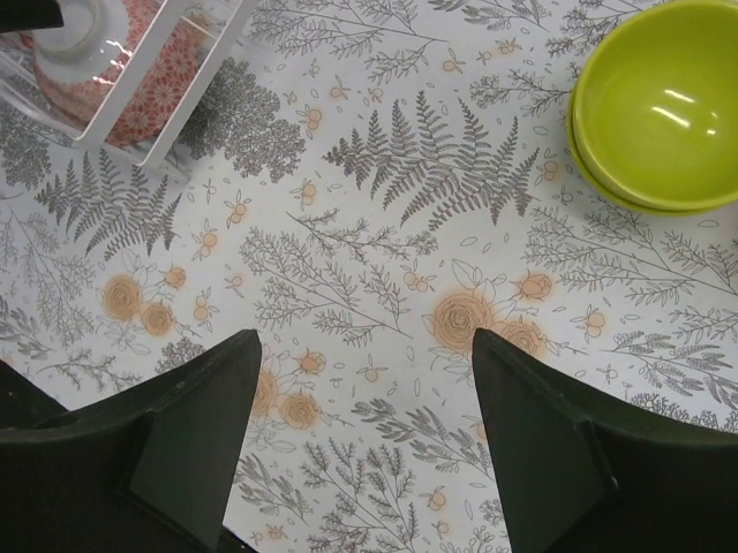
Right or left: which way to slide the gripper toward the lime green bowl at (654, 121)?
right
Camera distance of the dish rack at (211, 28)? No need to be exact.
about 38 centimeters
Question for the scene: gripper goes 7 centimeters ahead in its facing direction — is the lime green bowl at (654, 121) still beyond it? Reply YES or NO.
YES
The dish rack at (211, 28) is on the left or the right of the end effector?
left
